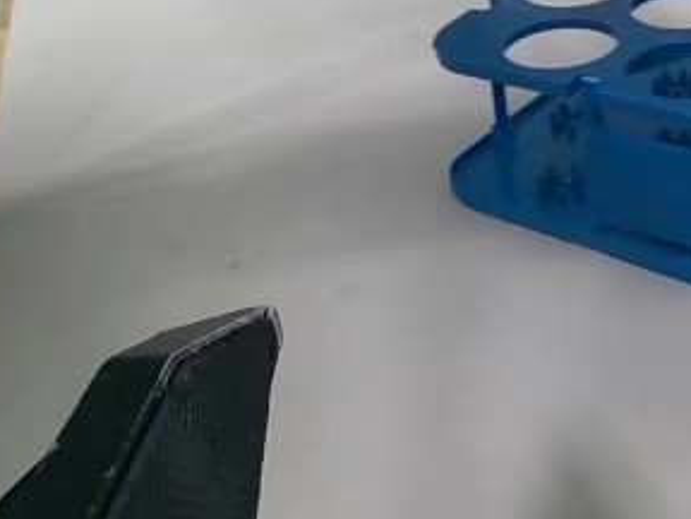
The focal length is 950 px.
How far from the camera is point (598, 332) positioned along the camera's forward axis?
212 mm

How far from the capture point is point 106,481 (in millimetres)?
68

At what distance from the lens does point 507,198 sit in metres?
0.251

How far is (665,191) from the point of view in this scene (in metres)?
0.210

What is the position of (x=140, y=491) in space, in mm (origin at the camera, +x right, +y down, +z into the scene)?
(-15, 17, 70)

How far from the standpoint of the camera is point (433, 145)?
0.294 metres

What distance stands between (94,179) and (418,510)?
181 millimetres

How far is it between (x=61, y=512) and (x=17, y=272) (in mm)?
232

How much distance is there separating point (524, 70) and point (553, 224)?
40 millimetres

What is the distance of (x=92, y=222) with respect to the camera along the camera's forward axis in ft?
0.982

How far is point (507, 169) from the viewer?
10.27 inches

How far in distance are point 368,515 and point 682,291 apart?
92 millimetres

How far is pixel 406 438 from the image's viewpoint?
199 millimetres

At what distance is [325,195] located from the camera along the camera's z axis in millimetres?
284

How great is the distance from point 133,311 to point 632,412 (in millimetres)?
134

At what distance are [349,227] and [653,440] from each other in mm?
114

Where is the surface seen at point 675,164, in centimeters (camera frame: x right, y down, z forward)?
(7.3, -2.2, 20.5)

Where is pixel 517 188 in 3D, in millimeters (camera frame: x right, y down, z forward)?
(46, -19, 254)

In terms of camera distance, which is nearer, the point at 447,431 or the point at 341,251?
the point at 447,431
